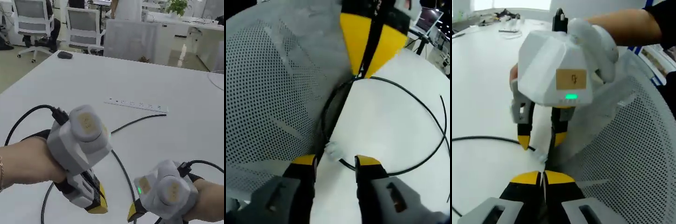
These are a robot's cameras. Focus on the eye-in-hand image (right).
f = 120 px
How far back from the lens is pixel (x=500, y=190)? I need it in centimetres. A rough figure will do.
It's about 17 centimetres away.
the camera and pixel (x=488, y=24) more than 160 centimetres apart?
Nope.
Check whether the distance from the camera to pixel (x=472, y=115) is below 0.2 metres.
Nope.
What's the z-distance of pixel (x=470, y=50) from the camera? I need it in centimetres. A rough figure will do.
Its depth is about 43 centimetres.
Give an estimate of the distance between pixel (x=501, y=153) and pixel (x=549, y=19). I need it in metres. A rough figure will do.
They're about 2.22 metres apart.
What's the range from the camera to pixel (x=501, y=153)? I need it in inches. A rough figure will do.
8 inches.
